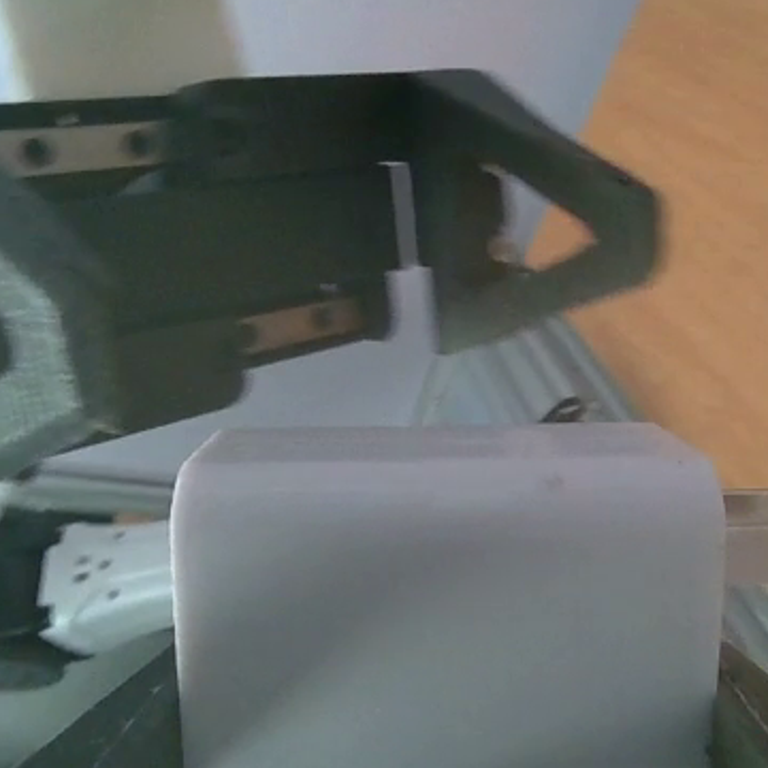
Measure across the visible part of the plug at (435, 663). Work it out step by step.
Actual size: about 5.1 cm
Endpoints: (178, 663), (717, 663)
Size in pixels = 717 - 178 = 539 px
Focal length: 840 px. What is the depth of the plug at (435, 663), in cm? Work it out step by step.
Depth = focal length * actual size / size in pixels = 840 * 5.1 / 539 = 7.9 cm
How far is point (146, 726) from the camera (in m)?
0.070
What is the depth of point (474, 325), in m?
0.191
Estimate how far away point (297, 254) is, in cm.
19.1
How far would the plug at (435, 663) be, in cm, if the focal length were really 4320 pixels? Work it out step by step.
Depth = focal length * actual size / size in pixels = 4320 * 5.1 / 539 = 40.9 cm
